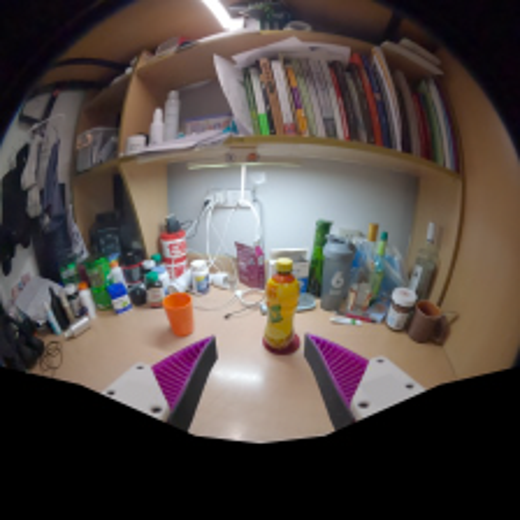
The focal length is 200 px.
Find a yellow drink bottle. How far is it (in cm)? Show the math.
Pixel: (282, 291)
Endpoints: (268, 305), (295, 305)
Span in the image = 295 − 268 = 27 px
True span ≈ 5.5 cm
Distance from the camera = focal length × true span ÷ span in the image = 200 × 5.5 ÷ 27 = 40.7 cm
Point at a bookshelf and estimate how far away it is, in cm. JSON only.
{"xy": [149, 196], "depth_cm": 62.9}
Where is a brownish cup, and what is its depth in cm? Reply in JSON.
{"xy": [428, 321], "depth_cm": 37.3}
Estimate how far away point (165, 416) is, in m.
0.05
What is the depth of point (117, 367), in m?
0.32
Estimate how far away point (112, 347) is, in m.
0.37
